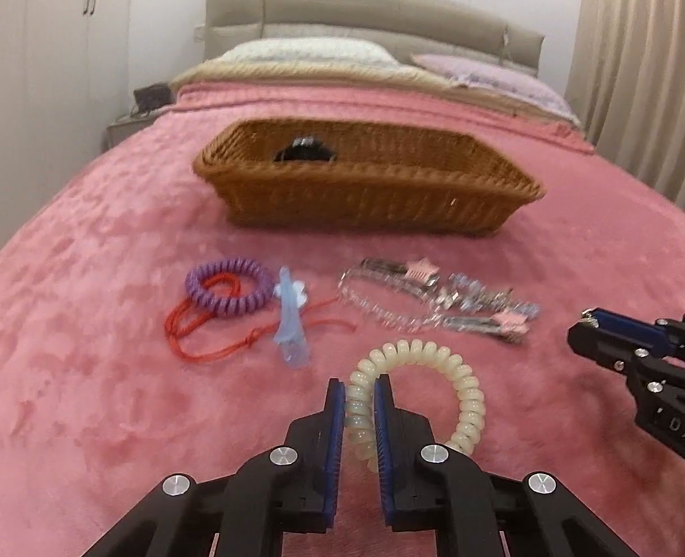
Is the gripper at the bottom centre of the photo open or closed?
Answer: It is nearly closed.
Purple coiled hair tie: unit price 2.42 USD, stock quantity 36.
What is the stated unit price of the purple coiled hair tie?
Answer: 2.42 USD
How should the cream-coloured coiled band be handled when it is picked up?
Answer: It should be gripped gently by one side of its ring so that the coils are not overstretched.
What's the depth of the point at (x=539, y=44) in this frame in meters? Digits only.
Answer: 1.515
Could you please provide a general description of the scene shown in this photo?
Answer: The photo shows a bed with a pink cover, with pillows and a padded headboard in the background. A brown woven basket containing a dark object rests on the bed, and several hair ties, clips and other small accessories lie in front of it. Dark robotic gripper parts are visible in the foreground and at the right edge.
